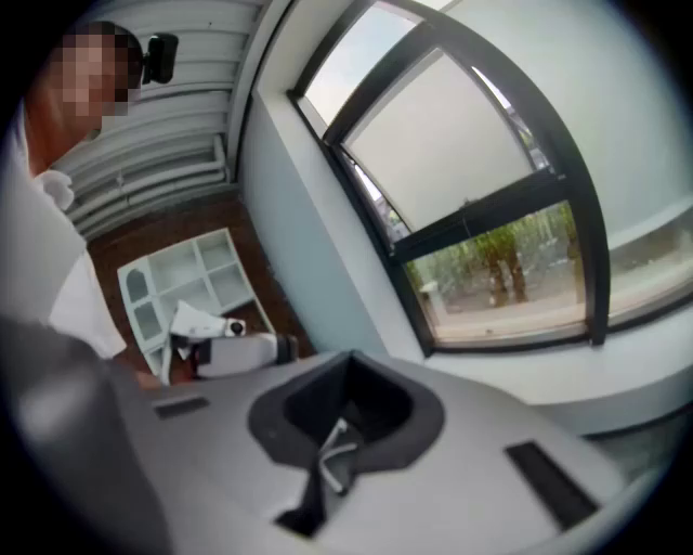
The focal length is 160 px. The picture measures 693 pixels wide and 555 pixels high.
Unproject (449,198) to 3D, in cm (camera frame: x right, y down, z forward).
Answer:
(57.5, -42.3, 80.6)

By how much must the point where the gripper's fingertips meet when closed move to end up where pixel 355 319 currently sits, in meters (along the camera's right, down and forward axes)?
(0.037, 0.197, 0.741)

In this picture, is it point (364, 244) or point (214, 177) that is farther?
point (214, 177)

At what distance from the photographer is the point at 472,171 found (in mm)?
647

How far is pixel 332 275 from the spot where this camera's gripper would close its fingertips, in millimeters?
748

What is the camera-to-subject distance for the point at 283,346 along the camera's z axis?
0.309 ft

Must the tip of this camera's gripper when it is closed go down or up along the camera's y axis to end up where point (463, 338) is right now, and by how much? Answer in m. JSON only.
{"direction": "down", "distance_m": 0.358}

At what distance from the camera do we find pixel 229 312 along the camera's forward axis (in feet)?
3.916

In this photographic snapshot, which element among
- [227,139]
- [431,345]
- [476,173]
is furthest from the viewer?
[227,139]

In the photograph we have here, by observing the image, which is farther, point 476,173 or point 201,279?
point 201,279

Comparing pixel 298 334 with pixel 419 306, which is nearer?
pixel 419 306

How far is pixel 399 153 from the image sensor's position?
0.796 meters

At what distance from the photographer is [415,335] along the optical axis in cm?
92.2

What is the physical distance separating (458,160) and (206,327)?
1.093 meters

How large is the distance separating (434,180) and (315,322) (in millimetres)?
1327

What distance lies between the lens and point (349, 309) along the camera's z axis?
0.859m

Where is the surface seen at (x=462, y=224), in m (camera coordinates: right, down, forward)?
(0.460, -0.193, 0.573)

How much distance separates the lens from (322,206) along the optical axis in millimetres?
768

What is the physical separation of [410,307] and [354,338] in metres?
0.386

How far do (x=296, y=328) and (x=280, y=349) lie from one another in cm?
171.6

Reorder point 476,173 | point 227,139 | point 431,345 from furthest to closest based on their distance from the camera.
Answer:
point 227,139 > point 431,345 > point 476,173

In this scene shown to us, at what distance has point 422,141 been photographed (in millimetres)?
688

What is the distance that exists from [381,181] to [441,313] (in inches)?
38.92

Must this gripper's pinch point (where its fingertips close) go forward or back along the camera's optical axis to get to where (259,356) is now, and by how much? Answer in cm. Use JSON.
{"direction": "back", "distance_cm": 2.0}

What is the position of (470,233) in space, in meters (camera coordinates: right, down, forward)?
(0.491, -0.158, 0.566)

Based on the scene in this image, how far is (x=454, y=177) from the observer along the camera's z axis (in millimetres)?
719

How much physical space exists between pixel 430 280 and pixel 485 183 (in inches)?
25.88
